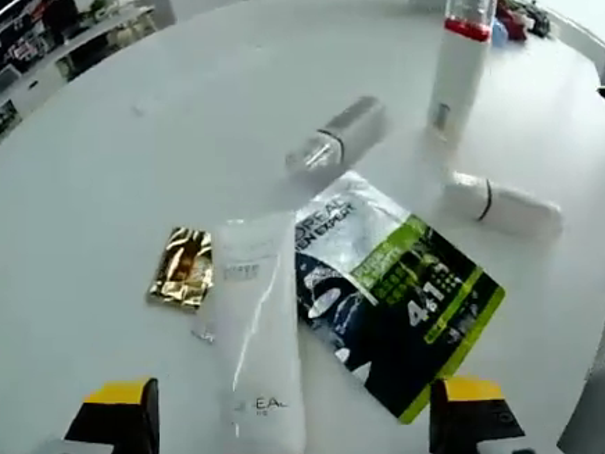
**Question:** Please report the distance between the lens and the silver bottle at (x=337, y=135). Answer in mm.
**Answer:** 241 mm

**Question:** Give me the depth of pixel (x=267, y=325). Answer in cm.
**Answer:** 15.5 cm

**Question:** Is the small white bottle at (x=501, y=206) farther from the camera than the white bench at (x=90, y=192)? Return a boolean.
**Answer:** false

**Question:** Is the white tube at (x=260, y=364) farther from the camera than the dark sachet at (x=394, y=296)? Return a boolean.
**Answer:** false

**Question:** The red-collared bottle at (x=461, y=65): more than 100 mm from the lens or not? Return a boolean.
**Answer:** true

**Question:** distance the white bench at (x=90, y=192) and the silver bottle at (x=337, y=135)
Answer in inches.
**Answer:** 10.9 in

